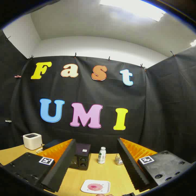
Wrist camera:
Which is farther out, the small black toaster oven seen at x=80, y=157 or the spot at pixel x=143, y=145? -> spot at pixel x=143, y=145
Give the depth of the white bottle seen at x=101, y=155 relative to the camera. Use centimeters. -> 56.2
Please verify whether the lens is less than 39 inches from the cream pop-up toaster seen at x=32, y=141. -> Yes
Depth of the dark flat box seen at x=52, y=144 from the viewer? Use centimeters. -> 53.5
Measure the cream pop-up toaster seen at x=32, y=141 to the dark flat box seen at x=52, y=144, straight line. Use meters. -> 0.255
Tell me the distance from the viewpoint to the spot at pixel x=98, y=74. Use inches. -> 45.7
